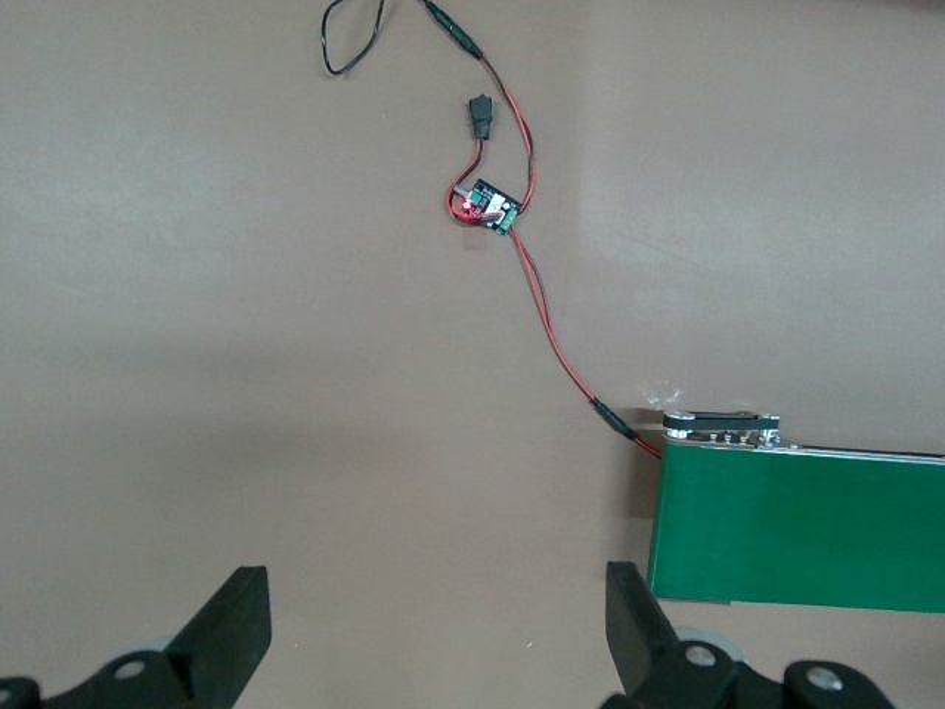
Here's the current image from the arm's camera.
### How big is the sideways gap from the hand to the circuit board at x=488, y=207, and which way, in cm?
2.0 cm right.

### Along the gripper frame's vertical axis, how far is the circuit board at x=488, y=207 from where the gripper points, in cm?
17.4 cm up.

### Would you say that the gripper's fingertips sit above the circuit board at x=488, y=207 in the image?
No.

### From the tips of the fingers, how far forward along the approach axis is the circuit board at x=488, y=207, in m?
Approximately 0.398 m.

